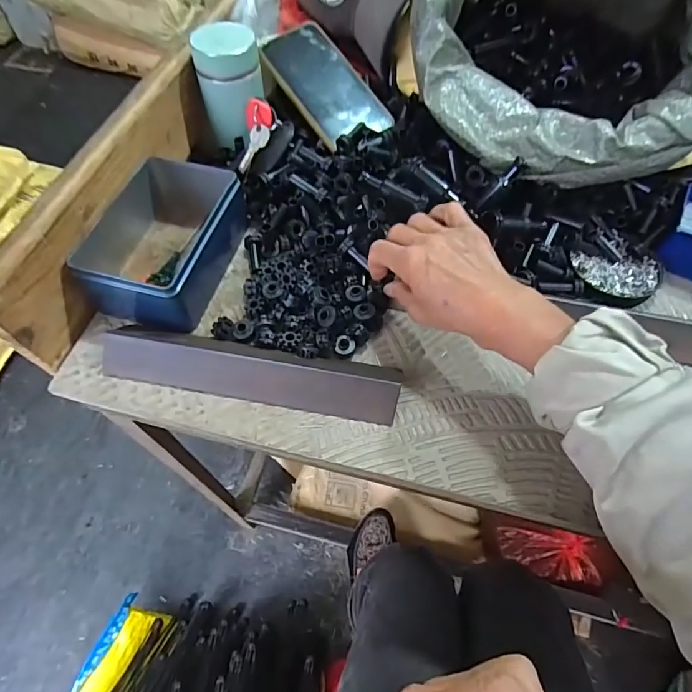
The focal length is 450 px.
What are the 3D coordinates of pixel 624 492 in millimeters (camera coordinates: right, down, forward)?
(156, 82, 254)

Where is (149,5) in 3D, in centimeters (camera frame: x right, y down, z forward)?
(-83.0, -143.8, 191.3)

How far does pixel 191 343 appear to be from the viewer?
376 millimetres

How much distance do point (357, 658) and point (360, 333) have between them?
1.145 ft

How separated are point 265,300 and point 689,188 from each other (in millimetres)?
424

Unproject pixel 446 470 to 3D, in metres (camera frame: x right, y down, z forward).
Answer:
(0.075, 0.093, 0.337)

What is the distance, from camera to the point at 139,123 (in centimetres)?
40.8

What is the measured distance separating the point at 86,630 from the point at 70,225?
3.361 ft

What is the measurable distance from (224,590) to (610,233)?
1029 millimetres

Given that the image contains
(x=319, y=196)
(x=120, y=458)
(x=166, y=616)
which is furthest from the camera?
(x=120, y=458)

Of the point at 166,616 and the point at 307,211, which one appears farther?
the point at 166,616

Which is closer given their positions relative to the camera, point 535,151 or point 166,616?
point 535,151

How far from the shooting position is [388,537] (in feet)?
2.901

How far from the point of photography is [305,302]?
39.0cm

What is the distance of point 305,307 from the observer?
39.4 cm

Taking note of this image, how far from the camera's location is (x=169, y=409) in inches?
14.22

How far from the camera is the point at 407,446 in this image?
0.348m

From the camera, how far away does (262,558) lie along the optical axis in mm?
1052

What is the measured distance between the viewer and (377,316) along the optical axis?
39.5 centimetres

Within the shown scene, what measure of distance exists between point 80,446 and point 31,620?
1.288 feet

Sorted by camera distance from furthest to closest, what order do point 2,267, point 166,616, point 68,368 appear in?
point 166,616 > point 68,368 > point 2,267

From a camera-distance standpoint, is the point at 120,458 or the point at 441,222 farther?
the point at 120,458

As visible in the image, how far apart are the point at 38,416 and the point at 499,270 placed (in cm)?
135.8
